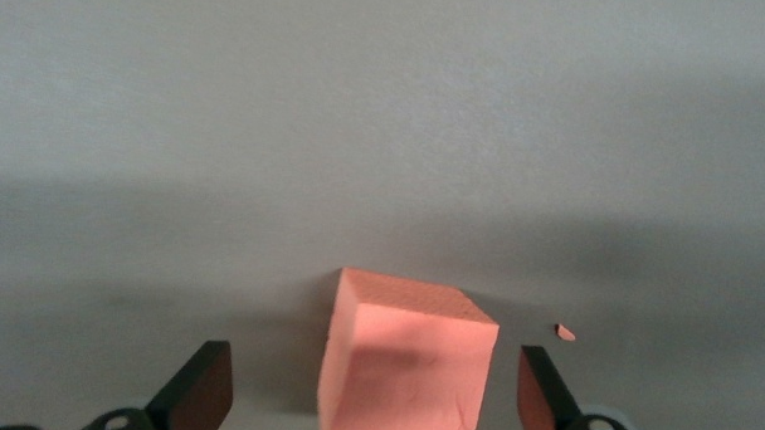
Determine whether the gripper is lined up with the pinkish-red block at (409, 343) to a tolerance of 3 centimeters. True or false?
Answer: true
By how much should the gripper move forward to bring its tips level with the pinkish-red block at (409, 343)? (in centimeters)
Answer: About 1.0 centimeters, forward only.
